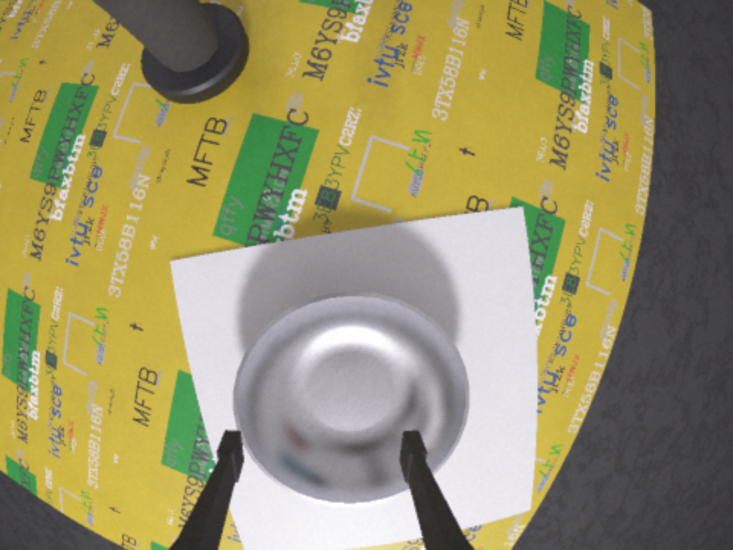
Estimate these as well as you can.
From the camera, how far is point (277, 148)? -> 0.267 m
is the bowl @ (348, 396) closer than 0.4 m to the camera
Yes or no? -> Yes
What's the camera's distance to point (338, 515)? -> 0.287 m
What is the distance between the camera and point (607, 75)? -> 0.283 m
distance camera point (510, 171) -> 0.281 m
